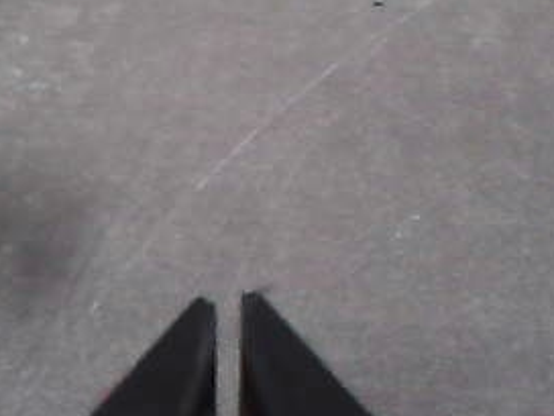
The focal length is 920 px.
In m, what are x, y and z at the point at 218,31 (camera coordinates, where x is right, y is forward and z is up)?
(-0.026, 0.411, 0.080)

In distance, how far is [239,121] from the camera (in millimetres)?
359

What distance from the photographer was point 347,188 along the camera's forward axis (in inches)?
13.04

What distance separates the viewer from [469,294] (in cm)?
29.6

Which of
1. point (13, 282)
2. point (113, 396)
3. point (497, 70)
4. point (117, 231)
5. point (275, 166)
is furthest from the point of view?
point (497, 70)

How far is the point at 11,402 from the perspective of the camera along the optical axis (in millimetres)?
253

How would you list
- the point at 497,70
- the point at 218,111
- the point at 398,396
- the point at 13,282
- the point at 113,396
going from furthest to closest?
the point at 497,70 > the point at 218,111 > the point at 13,282 > the point at 398,396 > the point at 113,396

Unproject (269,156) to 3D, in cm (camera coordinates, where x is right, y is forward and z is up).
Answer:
(-0.3, 34.3, 1.9)

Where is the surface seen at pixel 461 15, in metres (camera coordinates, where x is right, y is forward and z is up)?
(0.088, 0.436, 0.092)

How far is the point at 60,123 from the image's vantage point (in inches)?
13.75

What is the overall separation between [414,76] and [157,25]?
0.118 meters

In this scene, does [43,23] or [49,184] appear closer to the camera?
[49,184]

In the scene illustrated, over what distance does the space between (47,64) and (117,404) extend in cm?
30.8

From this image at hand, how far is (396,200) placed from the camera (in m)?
0.328

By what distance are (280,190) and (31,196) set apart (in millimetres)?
87

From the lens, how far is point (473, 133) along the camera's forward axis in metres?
0.363

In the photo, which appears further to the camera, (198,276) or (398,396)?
(198,276)

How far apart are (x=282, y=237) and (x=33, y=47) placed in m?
0.155

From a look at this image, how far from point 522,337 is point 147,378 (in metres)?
0.205

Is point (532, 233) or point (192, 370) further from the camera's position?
point (532, 233)

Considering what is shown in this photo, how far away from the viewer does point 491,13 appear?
1.444 feet

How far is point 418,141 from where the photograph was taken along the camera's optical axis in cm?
35.6
